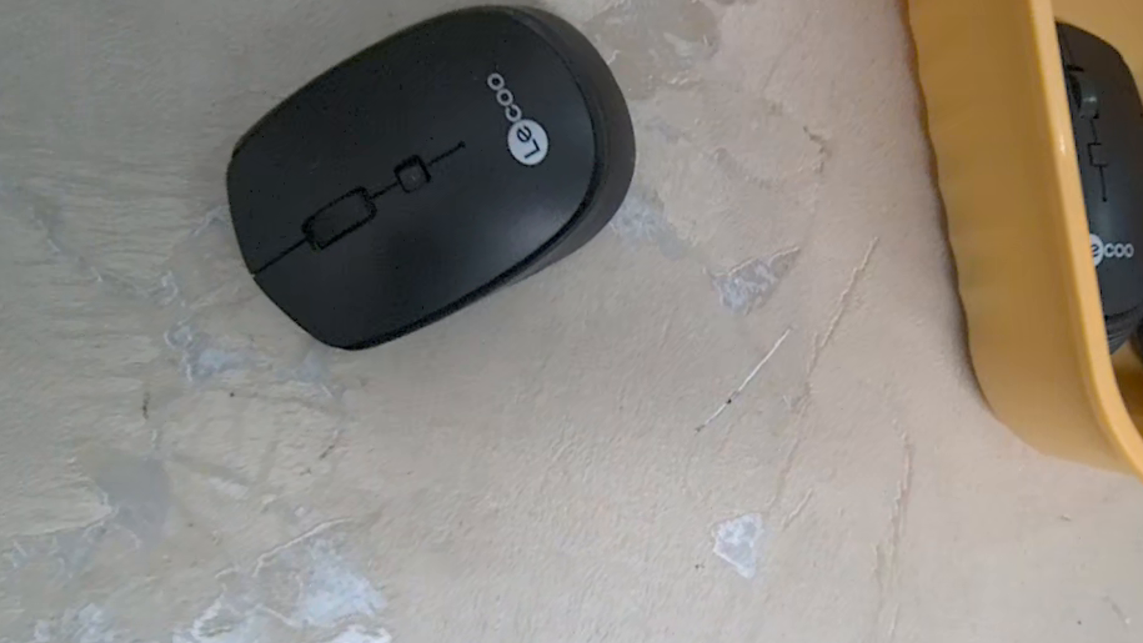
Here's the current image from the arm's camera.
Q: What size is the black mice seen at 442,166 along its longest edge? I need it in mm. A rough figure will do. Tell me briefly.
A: 94 mm end to end.
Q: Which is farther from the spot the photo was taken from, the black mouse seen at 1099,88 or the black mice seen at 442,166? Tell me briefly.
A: The black mouse is the farther one.
